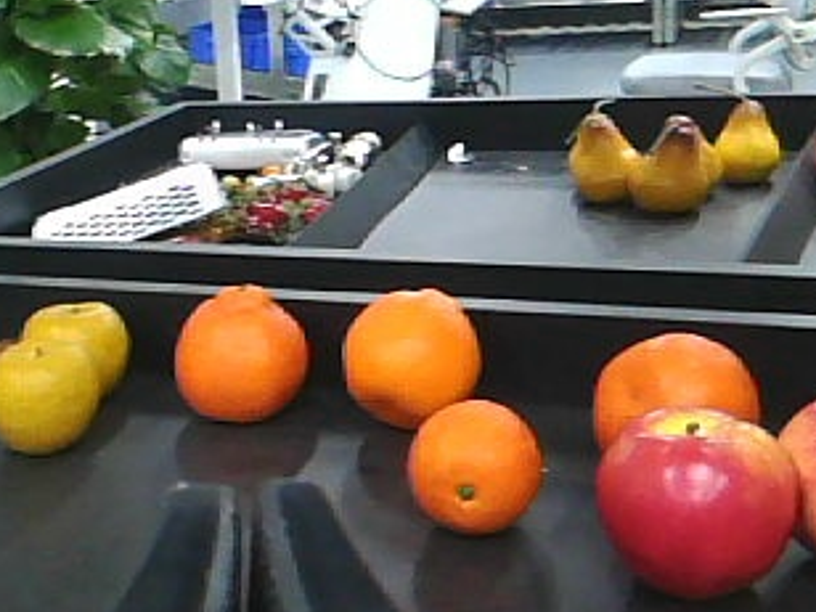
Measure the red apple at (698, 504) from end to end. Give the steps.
Real size ≈ 9.3 cm
Edge pixels: (698, 409), (698, 597)
Apparent size = 597 - 409 = 188 px
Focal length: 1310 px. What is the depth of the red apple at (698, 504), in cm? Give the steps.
Distance from the camera = focal length × real size / apparent size = 1310 × 9.3 / 188 = 64.8 cm
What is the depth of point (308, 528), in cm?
11.0
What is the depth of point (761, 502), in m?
0.63
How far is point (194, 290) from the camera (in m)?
1.01
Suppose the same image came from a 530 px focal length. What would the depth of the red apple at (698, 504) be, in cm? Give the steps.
Distance from the camera = focal length × real size / apparent size = 530 × 9.3 / 188 = 26.2 cm
